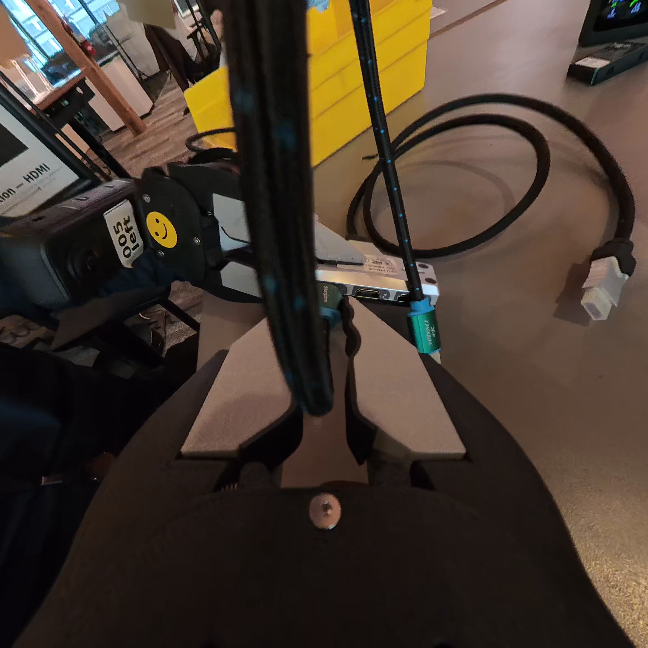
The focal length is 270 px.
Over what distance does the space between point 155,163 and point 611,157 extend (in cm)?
405.3

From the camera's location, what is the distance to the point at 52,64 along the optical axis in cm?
375.2

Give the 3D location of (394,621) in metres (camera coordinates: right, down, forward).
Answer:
(0.010, 0.042, 0.038)

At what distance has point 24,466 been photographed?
0.879 feet

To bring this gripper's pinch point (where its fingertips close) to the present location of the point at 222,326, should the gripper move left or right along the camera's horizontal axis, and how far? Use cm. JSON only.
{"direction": "left", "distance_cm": 9.8}

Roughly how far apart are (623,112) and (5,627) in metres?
0.690

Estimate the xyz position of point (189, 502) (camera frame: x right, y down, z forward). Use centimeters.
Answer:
(-2.7, 3.5, 5.4)

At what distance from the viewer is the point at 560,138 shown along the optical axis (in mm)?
250

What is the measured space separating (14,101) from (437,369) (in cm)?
74.7

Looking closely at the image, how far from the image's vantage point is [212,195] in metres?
0.170

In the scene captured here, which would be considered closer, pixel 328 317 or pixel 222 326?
pixel 328 317

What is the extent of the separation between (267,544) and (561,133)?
0.377 metres

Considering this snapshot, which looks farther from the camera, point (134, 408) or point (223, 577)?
point (134, 408)

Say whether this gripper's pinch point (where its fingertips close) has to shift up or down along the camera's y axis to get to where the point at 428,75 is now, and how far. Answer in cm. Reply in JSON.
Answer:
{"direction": "up", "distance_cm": 35.6}

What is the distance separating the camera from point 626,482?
124 millimetres

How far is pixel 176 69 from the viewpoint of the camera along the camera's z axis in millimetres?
2868

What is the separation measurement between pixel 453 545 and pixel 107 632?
0.052 metres

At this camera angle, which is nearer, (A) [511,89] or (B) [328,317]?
(B) [328,317]

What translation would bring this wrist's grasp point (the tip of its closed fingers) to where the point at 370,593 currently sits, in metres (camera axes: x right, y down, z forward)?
(0.007, 0.054, -0.112)

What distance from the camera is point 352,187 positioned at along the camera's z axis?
0.315 meters

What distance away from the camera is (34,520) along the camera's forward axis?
260 mm

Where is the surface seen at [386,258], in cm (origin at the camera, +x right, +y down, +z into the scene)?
(4.3, -4.4, 18.4)

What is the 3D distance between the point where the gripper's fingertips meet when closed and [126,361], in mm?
616

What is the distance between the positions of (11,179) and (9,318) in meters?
1.919

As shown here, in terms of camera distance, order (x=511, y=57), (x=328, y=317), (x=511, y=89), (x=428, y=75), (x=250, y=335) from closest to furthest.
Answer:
(x=250, y=335), (x=328, y=317), (x=511, y=89), (x=511, y=57), (x=428, y=75)

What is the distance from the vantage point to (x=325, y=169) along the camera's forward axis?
0.356 meters

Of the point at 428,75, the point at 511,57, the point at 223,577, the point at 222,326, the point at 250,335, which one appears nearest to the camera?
the point at 223,577
